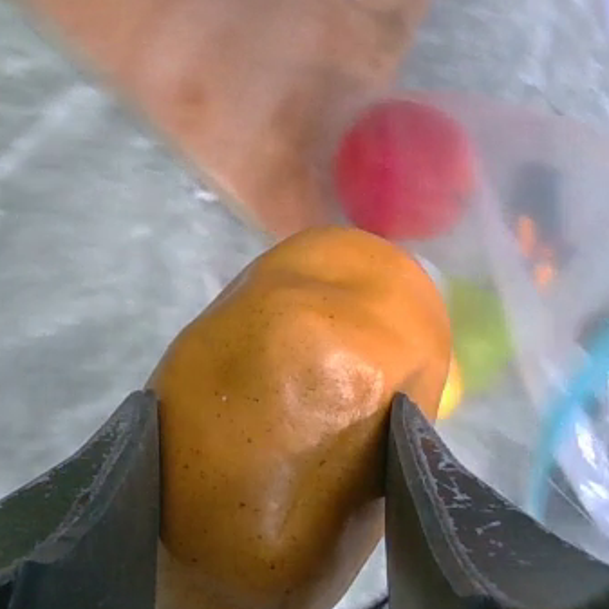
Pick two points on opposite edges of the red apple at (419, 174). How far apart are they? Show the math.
Physical span ≈ 7.9 cm
Opposite edges: (340, 143), (471, 195)
Span in the image = √((471 - 340)² + (195 - 143)²) = 141 px
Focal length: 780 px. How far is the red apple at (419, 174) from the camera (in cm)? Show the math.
Depth = focal length · physical span / span in the image = 780 · 7.9 / 141 = 43.7 cm
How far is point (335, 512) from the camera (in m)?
0.138
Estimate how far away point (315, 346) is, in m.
0.139
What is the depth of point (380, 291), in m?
0.156
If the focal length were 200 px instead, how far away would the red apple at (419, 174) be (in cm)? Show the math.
Depth = focal length · physical span / span in the image = 200 · 7.9 / 141 = 11.2 cm
